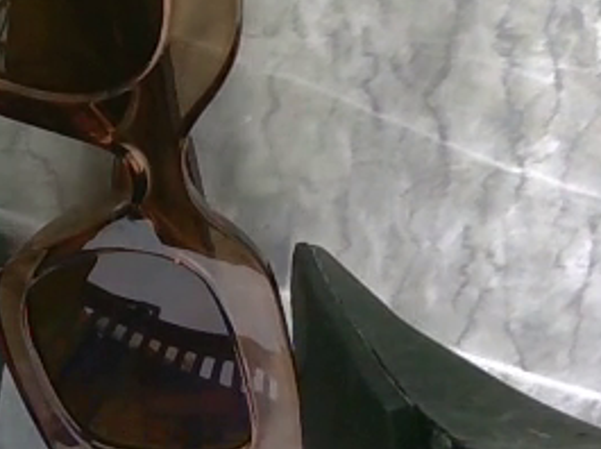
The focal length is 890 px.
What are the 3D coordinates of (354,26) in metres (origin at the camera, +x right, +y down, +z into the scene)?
(0.008, -0.031, 0.140)

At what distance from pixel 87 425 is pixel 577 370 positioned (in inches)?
4.51

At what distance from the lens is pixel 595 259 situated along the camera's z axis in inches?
7.30

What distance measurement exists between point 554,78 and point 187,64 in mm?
74

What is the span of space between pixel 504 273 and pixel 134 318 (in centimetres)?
8.2

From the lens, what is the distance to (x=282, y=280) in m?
0.166

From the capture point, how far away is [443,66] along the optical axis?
0.149 meters

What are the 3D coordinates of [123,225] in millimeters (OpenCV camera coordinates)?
(-24, 0, 121)

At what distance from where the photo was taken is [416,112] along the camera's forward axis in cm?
15.3

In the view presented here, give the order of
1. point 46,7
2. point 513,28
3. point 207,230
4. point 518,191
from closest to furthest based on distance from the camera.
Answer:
point 46,7
point 207,230
point 513,28
point 518,191

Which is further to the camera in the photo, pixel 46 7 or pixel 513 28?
pixel 513 28

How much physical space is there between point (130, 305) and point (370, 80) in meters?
0.054

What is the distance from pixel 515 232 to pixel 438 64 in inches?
1.66

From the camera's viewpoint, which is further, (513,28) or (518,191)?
(518,191)

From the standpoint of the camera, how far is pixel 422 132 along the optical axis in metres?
0.156

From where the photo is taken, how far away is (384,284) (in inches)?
6.85

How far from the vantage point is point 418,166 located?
160 mm

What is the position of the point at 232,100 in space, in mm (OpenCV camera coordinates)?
(-11, -20, 142)

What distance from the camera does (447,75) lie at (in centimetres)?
15.1

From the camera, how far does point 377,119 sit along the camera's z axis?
0.498ft

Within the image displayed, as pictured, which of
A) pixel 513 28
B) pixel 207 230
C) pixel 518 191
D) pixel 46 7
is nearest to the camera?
pixel 46 7
